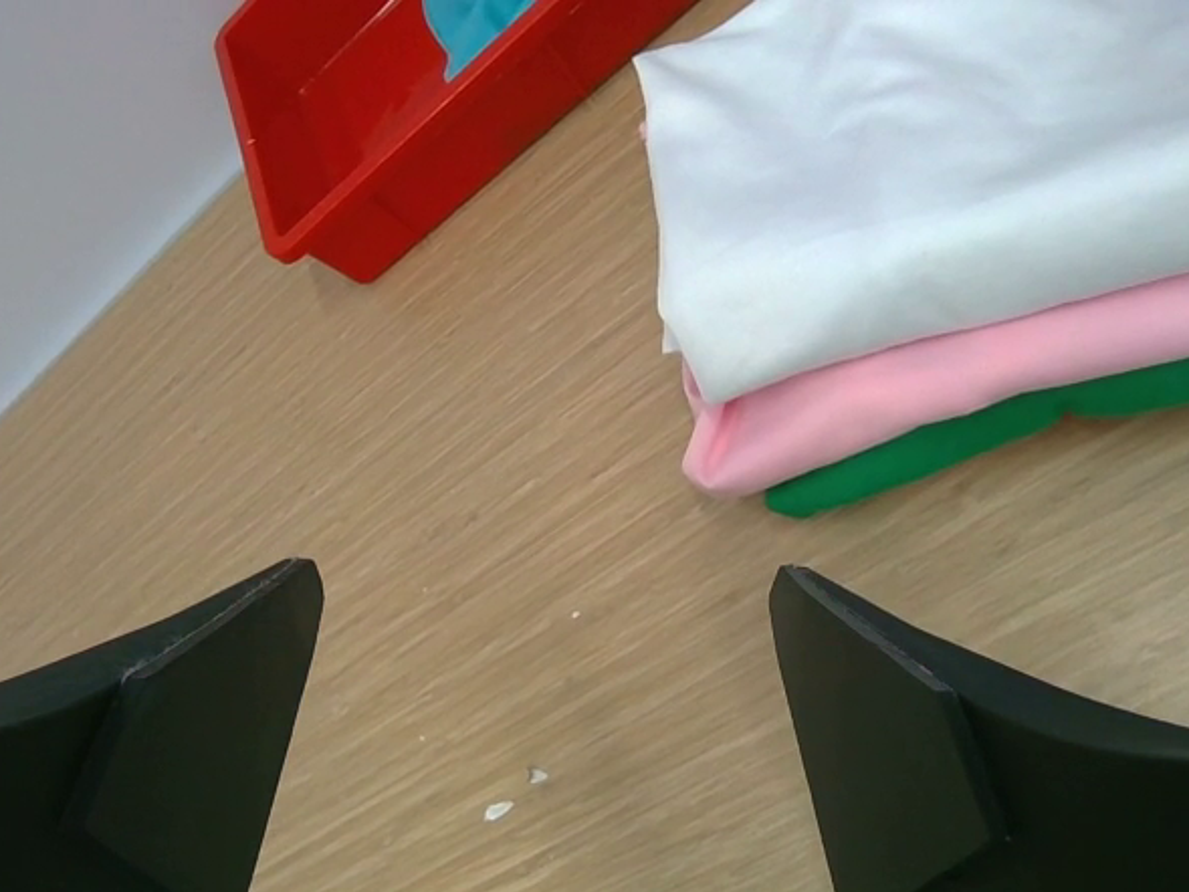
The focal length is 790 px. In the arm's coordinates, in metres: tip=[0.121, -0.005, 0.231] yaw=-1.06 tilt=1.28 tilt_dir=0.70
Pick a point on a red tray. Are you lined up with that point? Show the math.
Red tray: pixel (437, 142)
Spot straight below the gripper: (838, 686)
Gap right in the image ~ -0.184 m
Gap up in the image ~ 0.326 m
Image right, in the arm's axes = (cos(yaw), sin(yaw)) = (cos(-1.06), sin(-1.06)) = (0.489, -0.872)
Image up, in the arm's axes = (-sin(yaw), cos(yaw)) = (0.872, 0.489)
Move = gap right * image right + gap up * image up = -0.184 * (0.489, -0.872) + 0.326 * (0.872, 0.489) = (0.194, 0.320) m
Target = tip + move = (0.121, -0.005) + (0.194, 0.320) = (0.315, 0.315) m
Length of the move = sqrt(0.194**2 + 0.320**2) = 0.374 m
Lined up (within 0.02 m)? 0.374 >= 0.02, so no
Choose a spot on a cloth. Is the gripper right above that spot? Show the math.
Cloth: pixel (885, 172)
Spot straight below the gripper: (838, 686)
Gap right in the image ~ 0.061 m
Gap up in the image ~ 0.154 m
Image right, in the arm's axes = (cos(yaw), sin(yaw)) = (cos(-1.06), sin(-1.06)) = (0.489, -0.872)
Image up, in the arm's axes = (-sin(yaw), cos(yaw)) = (0.872, 0.489)
Move = gap right * image right + gap up * image up = 0.061 * (0.489, -0.872) + 0.154 * (0.872, 0.489) = (0.164, 0.022) m
Target = tip + move = (0.121, -0.005) + (0.164, 0.022) = (0.285, 0.017) m
Length of the move = sqrt(0.164**2 + 0.022**2) = 0.165 m
Lined up (within 0.02 m)? 0.165 >= 0.02, so no
